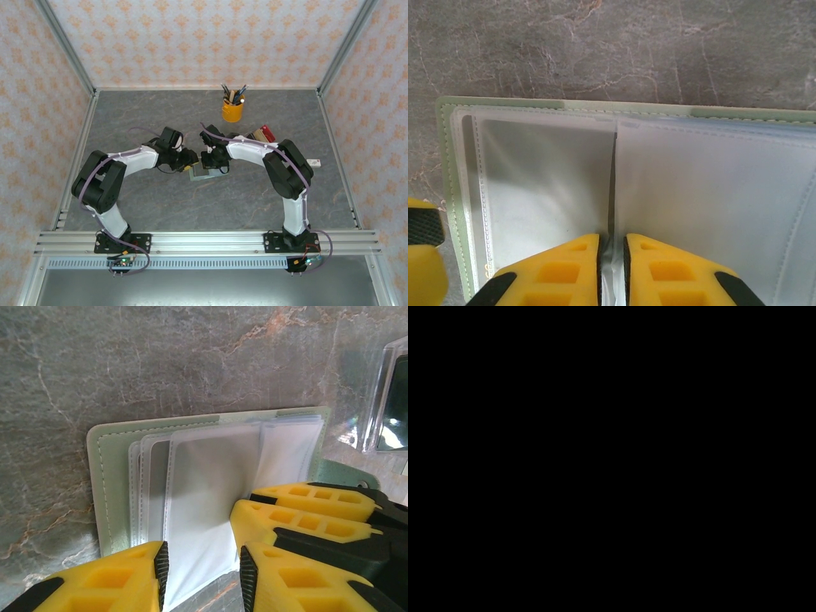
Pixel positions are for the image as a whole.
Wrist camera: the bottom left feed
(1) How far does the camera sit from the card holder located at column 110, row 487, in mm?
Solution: It's about 96 mm away.
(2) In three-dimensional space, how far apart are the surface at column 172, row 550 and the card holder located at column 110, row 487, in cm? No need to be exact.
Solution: Just about 5 cm.
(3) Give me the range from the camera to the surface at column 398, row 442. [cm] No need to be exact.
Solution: Estimated at 25 cm.
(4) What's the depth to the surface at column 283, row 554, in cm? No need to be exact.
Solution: The depth is 8 cm.
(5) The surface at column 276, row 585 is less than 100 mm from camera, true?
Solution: Yep.
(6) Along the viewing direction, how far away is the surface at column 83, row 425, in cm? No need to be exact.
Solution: The depth is 8 cm.
